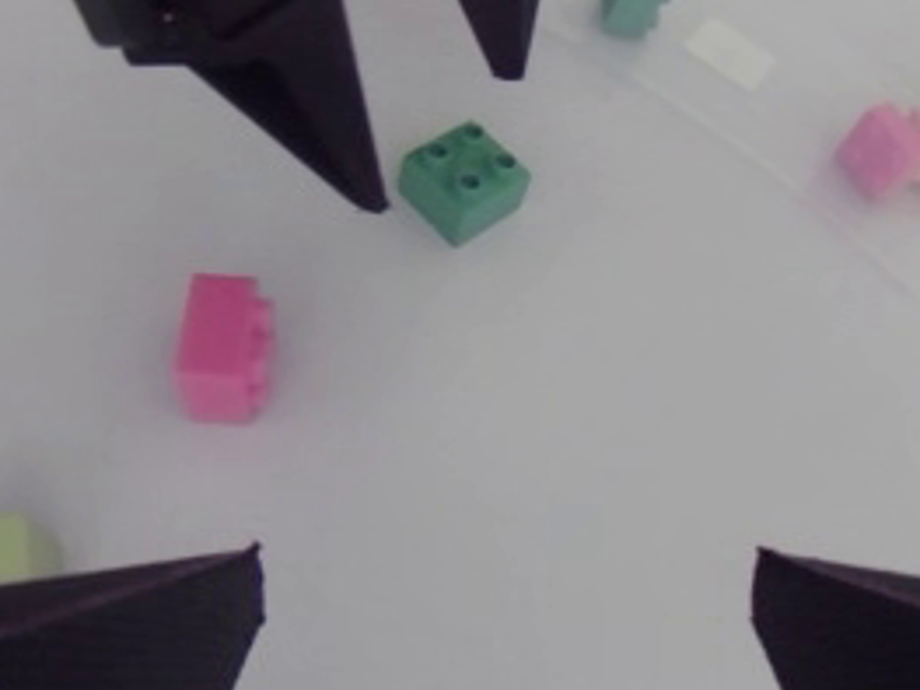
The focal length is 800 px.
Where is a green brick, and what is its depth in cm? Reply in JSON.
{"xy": [466, 180], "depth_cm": 25.5}
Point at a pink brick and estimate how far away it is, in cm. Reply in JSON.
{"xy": [225, 341], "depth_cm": 20.0}
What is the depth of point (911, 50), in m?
0.24
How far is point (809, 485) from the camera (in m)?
0.26
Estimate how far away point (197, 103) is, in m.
0.27
